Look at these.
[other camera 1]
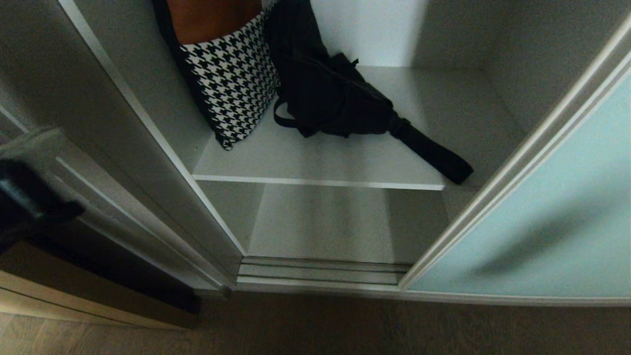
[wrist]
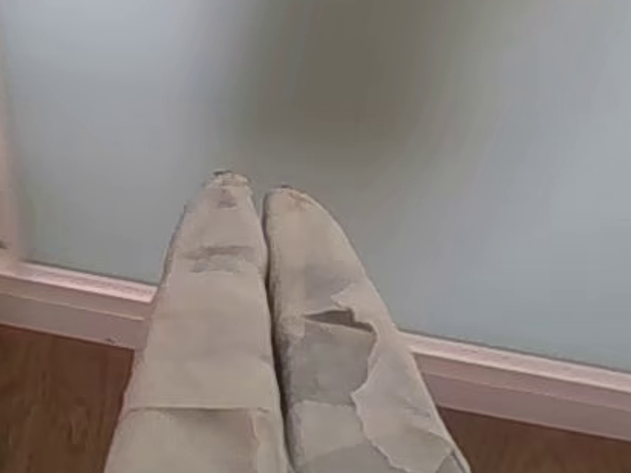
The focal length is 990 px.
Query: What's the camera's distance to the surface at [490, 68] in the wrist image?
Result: 0.484 m.
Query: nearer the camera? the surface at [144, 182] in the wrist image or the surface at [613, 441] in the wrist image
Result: The surface at [144, 182] in the wrist image.
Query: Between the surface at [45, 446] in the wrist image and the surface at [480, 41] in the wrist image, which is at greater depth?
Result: The surface at [45, 446] in the wrist image.
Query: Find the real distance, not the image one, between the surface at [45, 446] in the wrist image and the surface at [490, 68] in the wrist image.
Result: 0.455 m.
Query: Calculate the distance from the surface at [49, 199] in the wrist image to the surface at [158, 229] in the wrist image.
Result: 0.076 m.
